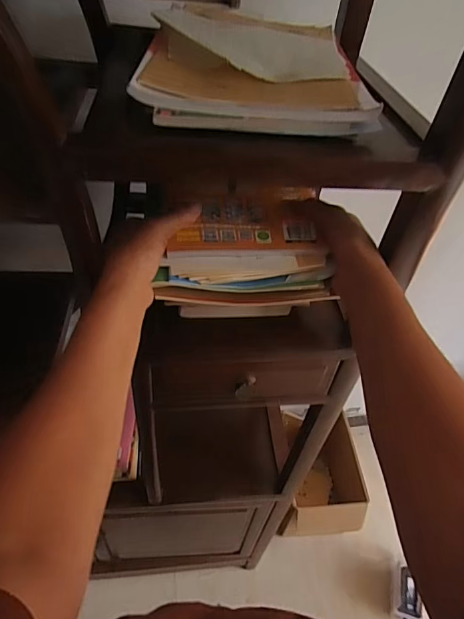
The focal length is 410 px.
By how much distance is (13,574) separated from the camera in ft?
0.866

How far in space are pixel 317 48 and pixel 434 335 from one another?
160.3cm

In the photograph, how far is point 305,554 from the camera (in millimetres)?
1355

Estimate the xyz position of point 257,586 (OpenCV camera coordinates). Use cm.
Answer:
(7.5, 80.1, 119.9)

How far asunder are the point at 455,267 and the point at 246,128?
158.3cm

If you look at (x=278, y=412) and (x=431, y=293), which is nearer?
(x=278, y=412)

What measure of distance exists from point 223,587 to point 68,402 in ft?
3.809

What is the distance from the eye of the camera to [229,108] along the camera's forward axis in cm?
33.5

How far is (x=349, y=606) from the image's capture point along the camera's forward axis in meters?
1.210

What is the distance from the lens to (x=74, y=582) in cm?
29.5

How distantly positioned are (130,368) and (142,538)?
93.3cm

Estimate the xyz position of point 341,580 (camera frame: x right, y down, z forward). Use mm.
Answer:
(339, 838, 1279)

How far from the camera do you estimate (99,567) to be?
41.84 inches

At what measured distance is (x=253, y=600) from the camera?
117.1 centimetres

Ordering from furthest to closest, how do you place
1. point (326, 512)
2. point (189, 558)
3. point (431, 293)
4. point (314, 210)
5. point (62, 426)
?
1. point (431, 293)
2. point (326, 512)
3. point (189, 558)
4. point (314, 210)
5. point (62, 426)

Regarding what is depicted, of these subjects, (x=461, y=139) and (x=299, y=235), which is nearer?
(x=461, y=139)

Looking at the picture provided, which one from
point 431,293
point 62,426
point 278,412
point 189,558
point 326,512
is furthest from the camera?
point 431,293

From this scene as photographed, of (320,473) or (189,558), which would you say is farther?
(320,473)

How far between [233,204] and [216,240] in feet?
0.169

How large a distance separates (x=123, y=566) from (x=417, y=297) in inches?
57.74

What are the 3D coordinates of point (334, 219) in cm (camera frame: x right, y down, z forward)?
(10.4, -9.1, 41.6)

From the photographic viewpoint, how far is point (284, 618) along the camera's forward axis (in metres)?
0.358

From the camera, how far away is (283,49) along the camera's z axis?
1.430ft
